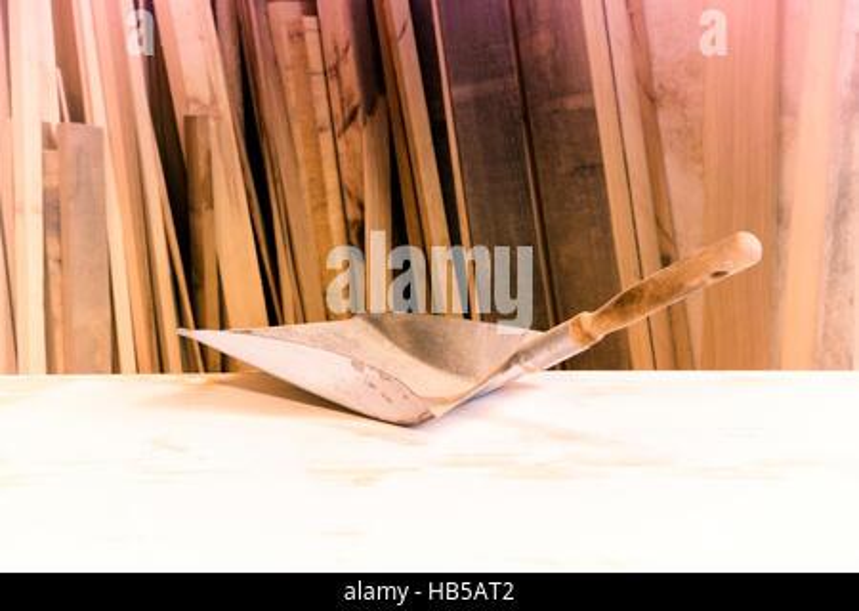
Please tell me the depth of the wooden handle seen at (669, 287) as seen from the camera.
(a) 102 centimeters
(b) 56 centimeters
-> b
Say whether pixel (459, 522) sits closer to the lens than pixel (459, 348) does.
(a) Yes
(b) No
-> a
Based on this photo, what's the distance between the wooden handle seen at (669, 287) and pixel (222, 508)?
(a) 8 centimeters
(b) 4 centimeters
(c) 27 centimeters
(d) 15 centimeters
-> c
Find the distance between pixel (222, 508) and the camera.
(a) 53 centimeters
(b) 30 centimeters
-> a
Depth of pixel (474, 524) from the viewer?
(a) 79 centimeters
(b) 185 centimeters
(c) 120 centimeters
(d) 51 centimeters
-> d
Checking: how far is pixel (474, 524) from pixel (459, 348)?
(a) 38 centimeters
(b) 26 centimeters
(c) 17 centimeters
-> b
